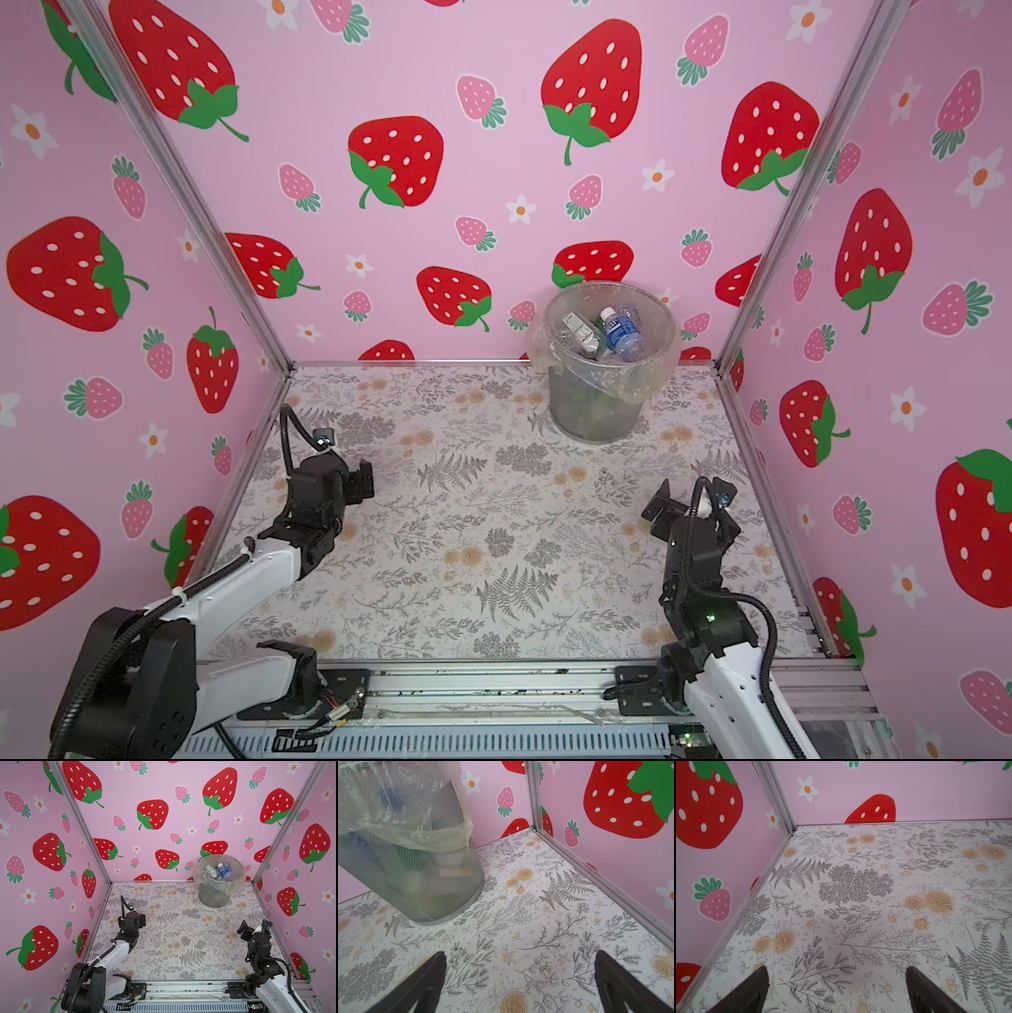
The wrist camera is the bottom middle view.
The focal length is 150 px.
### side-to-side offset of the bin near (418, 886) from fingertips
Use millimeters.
Left: 187 mm

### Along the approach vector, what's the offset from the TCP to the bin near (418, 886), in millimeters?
174 mm

